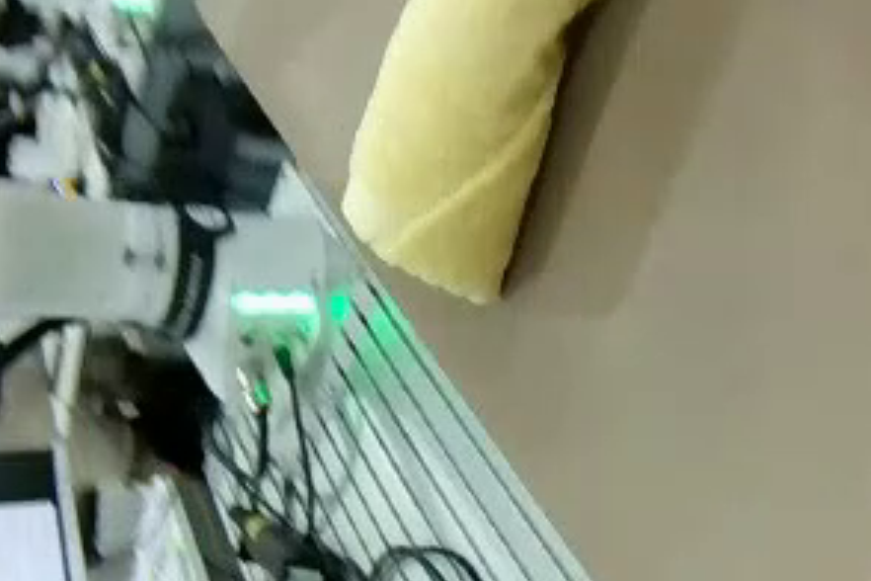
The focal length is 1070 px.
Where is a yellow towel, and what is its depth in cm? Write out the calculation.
Pixel: (496, 22)
Opposite edges: (407, 3), (568, 63)
Size in pixels = sqrt((568 - 407)^2 + (63 - 3)^2) = 172 px
Real size ≈ 7.2 cm
Depth = focal length * real size / size in pixels = 1070 * 7.2 / 172 = 44.8 cm
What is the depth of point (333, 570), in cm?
92.0
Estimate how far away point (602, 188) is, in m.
0.441
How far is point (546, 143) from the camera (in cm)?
47.4
